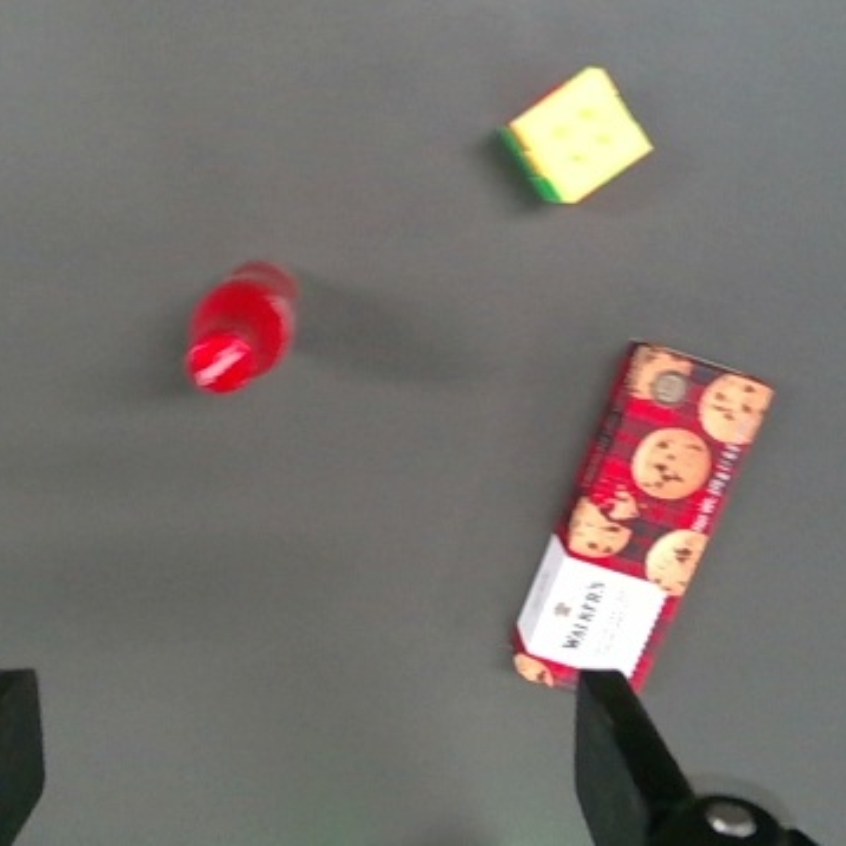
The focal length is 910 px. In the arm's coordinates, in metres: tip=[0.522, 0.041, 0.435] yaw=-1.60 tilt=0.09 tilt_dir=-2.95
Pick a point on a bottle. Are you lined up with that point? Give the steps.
Bottle: at (246, 315)
Going straight down, the gripper lands at: (329, 306)
Error right in the picture ≈ -0.040 m
Error up in the picture ≈ 0.015 m
Picture right, in the arm's axes = (cos(yaw), sin(yaw)) = (cos(-1.60), sin(-1.60)) = (-0.029, -1.000)
Picture up, in the arm's axes = (-sin(yaw), cos(yaw)) = (1.000, -0.029)
Move = error right * picture right + error up * picture up = -0.040 * (-0.029, -1.000) + 0.015 * (1.000, -0.029) = (0.016, 0.040) m
Goal = tip + move = (0.522, 0.041) + (0.016, 0.040) = (0.538, 0.081) m
Distance to move = sqrt(0.016^2 + 0.040^2) = 0.043 m
Lined up (within 0.02 m)? 0.043 >= 0.02, so no
